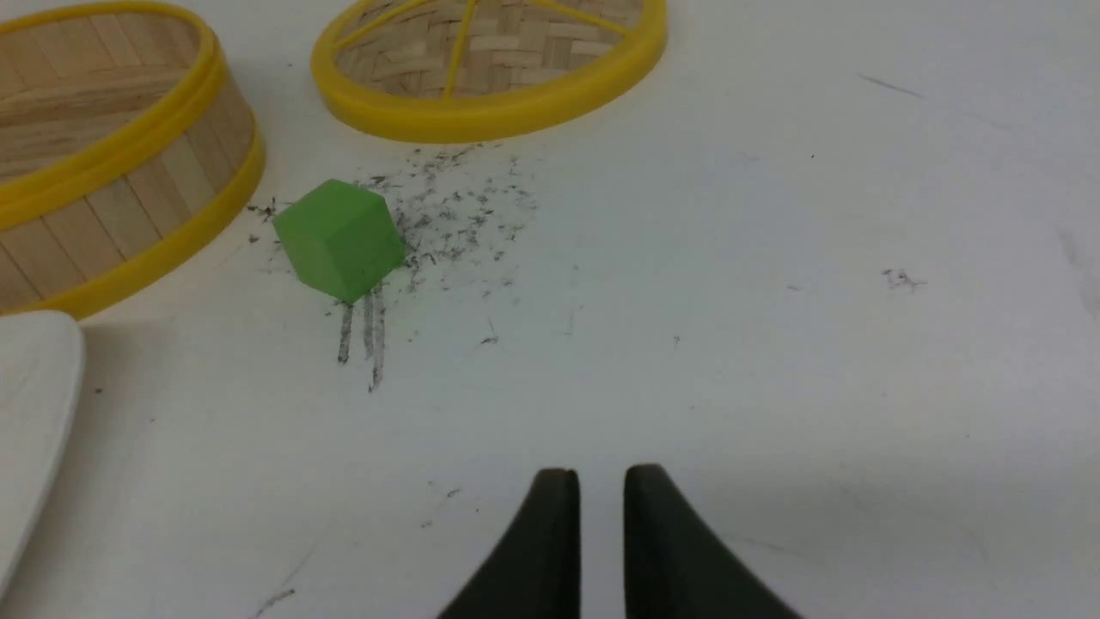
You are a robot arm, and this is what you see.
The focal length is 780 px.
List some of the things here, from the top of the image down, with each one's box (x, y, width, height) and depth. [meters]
1. round wooden basket: [312, 0, 354, 143]; 0.439 m
2. round wooden basket: [0, 2, 264, 315]; 0.335 m
3. green cube: [273, 180, 132, 123]; 0.319 m
4. white plate: [0, 311, 84, 285]; 0.304 m

